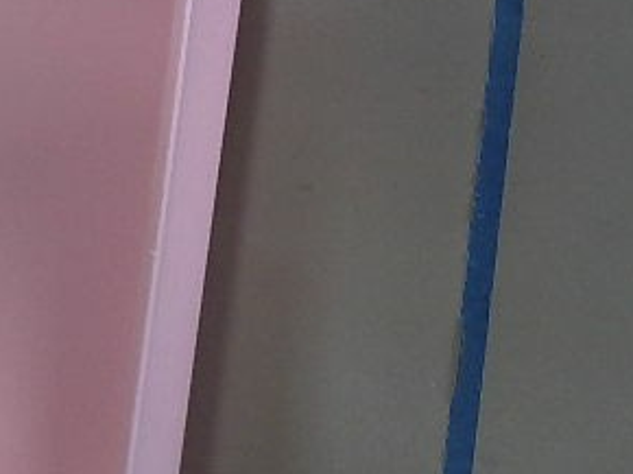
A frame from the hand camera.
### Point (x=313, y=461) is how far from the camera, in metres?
The camera is 0.362m from point (x=313, y=461).

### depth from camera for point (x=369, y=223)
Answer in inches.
About 13.8in.

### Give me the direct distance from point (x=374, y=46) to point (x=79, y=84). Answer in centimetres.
Close to 10.2cm.

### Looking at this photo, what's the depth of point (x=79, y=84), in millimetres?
353mm from the camera.

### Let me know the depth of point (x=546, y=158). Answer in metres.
It's roughly 0.340m from the lens.

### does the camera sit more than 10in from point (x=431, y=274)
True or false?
True.

